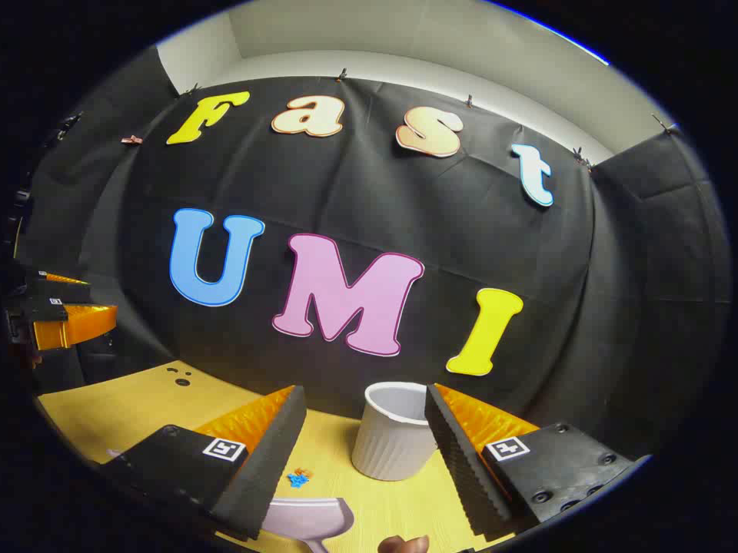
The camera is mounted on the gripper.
Question: Estimate how far from the lens the spot at pixel [161, 324] is. I need it in inches.
Answer: 21.3 inches.

Question: the camera and the spot at pixel [456, 213] less than 46 inches apart?
Answer: Yep.

Question: Tell me how far it is between the spot at pixel [263, 153] and the spot at pixel [310, 145]. I need it in inches.
Answer: 5.2 inches.

Question: From where this photo was taken, how far away is the spot at pixel [487, 134] (inches)?
Answer: 22.0 inches.

Question: How far back from the lens is the spot at pixel [351, 142] (inches)?
Answer: 21.5 inches.

Question: In this picture, how far from the camera is the spot at pixel [517, 342] (inches)?
Answer: 22.8 inches.

Question: Estimate the distance that separates the spot at pixel [161, 324] and the spot at pixel [351, 142]. I need it in inches.
Answer: 32.0 inches.

Question: I'd like the distance from the camera to the spot at pixel [310, 145]. I need it in inches.
Answer: 21.3 inches.

